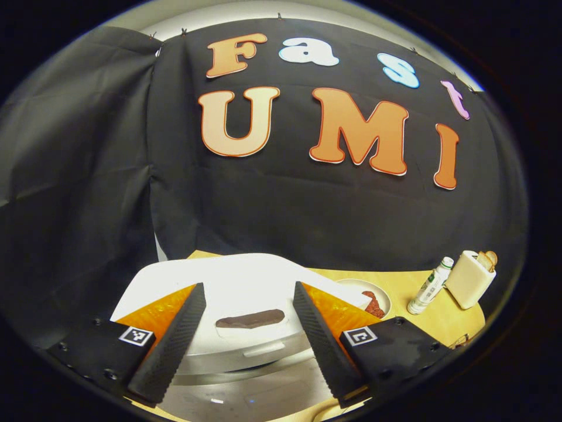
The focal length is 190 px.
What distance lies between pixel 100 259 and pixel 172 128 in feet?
2.243

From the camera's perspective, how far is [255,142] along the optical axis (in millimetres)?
605

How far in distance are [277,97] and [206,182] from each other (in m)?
0.459

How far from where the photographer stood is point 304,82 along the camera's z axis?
513mm

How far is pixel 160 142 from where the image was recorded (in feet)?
2.077

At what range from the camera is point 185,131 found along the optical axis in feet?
2.080

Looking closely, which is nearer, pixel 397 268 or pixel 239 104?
pixel 239 104

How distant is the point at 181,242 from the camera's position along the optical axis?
2.590 ft

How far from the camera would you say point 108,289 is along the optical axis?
0.442 m

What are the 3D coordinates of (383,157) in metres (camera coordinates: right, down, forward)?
(0.362, -0.206, 0.557)

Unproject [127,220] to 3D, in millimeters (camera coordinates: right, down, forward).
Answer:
(-619, 43, 576)

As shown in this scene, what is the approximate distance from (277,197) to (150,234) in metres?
0.611

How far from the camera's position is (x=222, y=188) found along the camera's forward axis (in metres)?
0.682

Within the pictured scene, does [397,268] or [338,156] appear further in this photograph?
[397,268]

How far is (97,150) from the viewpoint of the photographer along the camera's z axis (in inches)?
15.32

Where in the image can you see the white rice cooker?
[236,281]

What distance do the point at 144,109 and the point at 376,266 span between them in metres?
1.273
